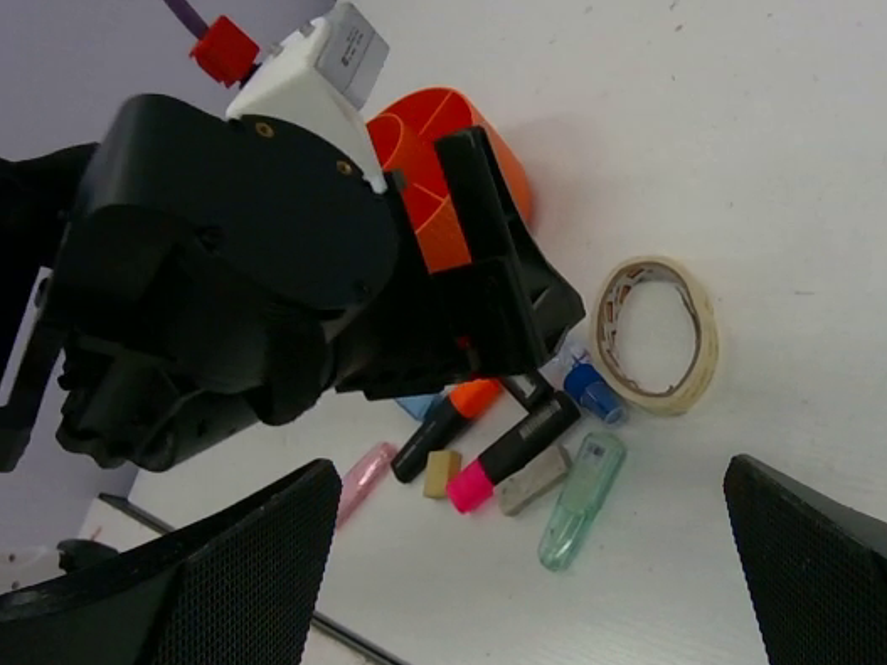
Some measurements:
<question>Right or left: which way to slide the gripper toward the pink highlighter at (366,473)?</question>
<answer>left</answer>
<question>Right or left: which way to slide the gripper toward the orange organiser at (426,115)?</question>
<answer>left</answer>
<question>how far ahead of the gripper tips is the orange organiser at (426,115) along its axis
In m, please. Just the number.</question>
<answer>0.391</answer>
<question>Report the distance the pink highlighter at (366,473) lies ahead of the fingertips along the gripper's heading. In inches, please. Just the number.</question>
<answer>7.3</answer>
